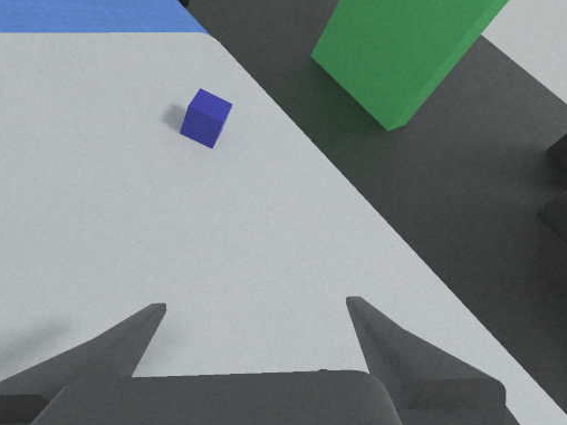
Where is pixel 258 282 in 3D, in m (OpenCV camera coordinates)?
(-0.015, 0.042, 0.236)

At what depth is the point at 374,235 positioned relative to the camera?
1.015ft

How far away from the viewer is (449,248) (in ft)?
4.732

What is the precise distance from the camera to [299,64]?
6.045 ft

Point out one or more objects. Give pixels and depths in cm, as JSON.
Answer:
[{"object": "cube", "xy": [205, 118], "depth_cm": 27.3}]

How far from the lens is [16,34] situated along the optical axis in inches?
10.93

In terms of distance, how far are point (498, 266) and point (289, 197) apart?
58.41 inches

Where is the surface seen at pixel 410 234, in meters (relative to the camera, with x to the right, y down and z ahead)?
(0.450, 0.079, 1.391)

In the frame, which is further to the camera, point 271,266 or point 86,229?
point 271,266

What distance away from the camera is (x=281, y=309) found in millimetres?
231

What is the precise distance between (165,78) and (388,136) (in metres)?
1.586

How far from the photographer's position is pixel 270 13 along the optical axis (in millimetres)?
2056

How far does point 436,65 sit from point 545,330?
3.509 feet

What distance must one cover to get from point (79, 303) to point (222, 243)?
0.280 feet

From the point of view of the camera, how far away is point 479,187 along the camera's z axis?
72.79 inches

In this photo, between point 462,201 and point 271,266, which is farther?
point 462,201

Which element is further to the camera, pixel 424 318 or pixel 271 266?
pixel 424 318

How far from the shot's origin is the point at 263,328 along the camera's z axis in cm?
21.9
